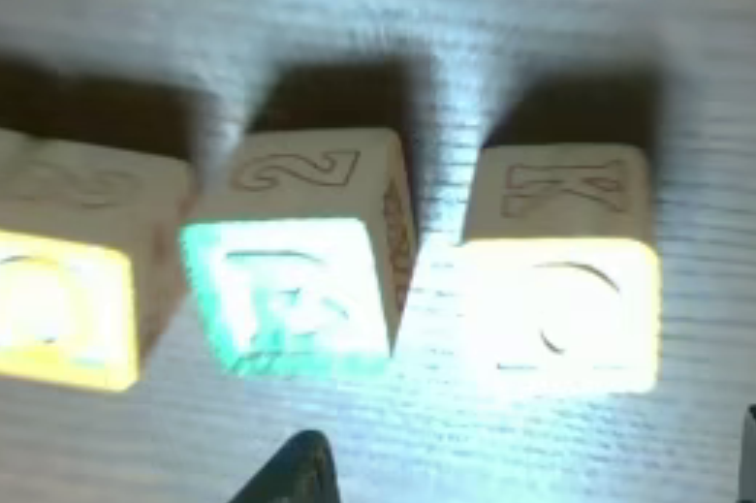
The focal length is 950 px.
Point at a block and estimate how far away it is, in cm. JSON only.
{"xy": [300, 231], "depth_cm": 14.4}
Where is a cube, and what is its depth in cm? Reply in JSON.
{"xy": [559, 257], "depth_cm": 14.3}
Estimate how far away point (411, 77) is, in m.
0.164
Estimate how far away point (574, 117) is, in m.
0.166
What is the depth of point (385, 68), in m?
0.164
